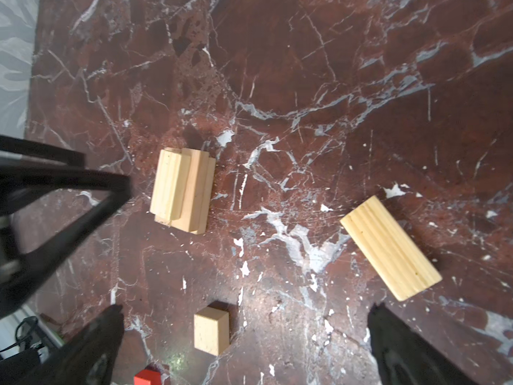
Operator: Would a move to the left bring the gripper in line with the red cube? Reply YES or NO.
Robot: YES
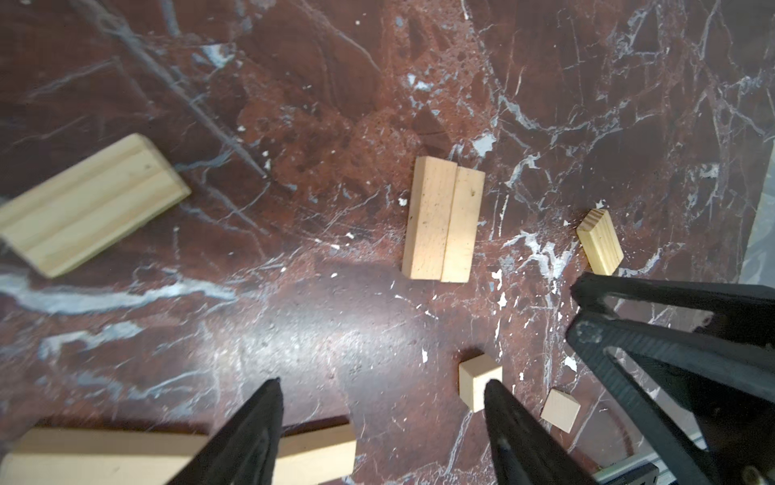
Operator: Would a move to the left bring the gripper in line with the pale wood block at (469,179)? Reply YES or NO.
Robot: NO
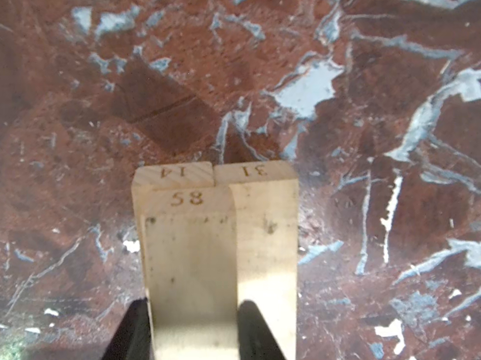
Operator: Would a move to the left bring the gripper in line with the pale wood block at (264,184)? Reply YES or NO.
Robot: NO
